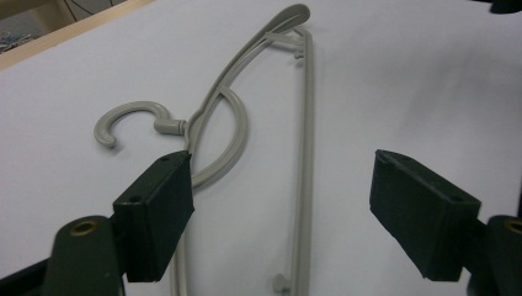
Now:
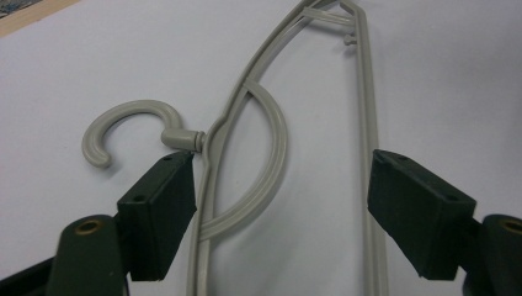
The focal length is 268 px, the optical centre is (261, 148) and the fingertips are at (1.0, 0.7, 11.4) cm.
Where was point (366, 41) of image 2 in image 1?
[310, 55]
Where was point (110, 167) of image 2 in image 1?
[115, 147]
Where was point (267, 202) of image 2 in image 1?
[230, 166]
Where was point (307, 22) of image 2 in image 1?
[269, 43]
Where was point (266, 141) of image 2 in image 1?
[232, 126]
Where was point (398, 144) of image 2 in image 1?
[329, 129]
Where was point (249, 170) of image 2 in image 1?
[218, 146]
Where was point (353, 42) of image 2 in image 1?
[301, 56]
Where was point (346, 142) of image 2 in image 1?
[291, 127]
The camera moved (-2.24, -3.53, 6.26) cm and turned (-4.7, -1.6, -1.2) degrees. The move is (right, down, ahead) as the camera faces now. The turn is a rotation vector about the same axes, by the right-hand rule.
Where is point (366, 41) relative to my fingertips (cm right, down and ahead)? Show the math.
Match in image 1: (310, 55)
Lens distortion: small
With the camera's turn undone = (310, 55) rotated by (4.7, 1.6, 1.2) degrees = (322, 30)
Parallax in x = 322 - 366 = -44 px
Pixels from centre = 322 - 261 = 61 px
Depth = (focal length * move right - pixels from centre * move ahead) / parallax = (268 * (-2.24) - 61 * 6.26) / (-44) = (-600.32 - 381.86) / (-44) = -982.18 / (-44) = 22.3 cm
Right of the camera = (x - centre x) * depth / focal length = (366 - 261) * 22.3 / 268 = 8.7 cm
Down from the camera = (y - centre y) * depth / focal length = (41 - 148) * 22.3 / 268 = -8.9 cm
Offset = (right, down, depth) - fingertips = (8.7, -8.9, 22.3) - (1.0, 0.7, 11.4) = (7.7, -9.6, 10.9) cm
Between the fingers? no
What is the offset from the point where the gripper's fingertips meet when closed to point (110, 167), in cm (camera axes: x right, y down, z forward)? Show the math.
Match in image 1: (115, 147)
Lens distortion: small
With the camera's turn undone = (115, 147) rotated by (4.7, 1.6, 1.2) degrees = (124, 122)
Parallax in y = 122 - 167 = -45 px
Pixels from centre = 122 - 148 = -26 px
Depth = (focal length * move down - pixels from centre * move ahead) / parallax = (268 * (-3.53) - (-26) * 6.26) / (-45) = (-946.04 - (-162.76)) / (-45) = -783.28 / (-45) = 17.4 cm
Right of the camera = (x - centre x) * depth / focal length = (110 - 261) * 17.4 / 268 = -9.8 cm
Down from the camera = (y - centre y) * depth / focal length = (167 - 148) * 17.4 / 268 = 1.2 cm
Offset = (right, down, depth) - fingertips = (-9.8, 1.2, 17.4) - (1.0, 0.7, 11.4) = (-10.8, 0.5, 6.0) cm
Between the fingers? no
